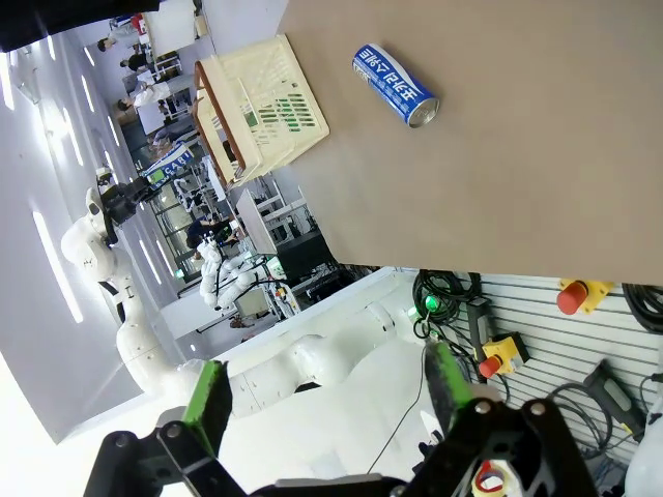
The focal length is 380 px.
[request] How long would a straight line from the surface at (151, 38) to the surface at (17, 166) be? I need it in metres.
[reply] About 2.901m.
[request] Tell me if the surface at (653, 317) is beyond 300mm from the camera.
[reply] yes
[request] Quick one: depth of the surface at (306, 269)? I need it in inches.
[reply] 124.1in.
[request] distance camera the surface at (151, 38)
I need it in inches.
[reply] It's roughly 171.7in from the lens.
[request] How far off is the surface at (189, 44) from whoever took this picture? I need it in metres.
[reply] 4.908m.
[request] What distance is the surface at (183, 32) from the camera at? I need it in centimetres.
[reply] Approximately 466.3cm.
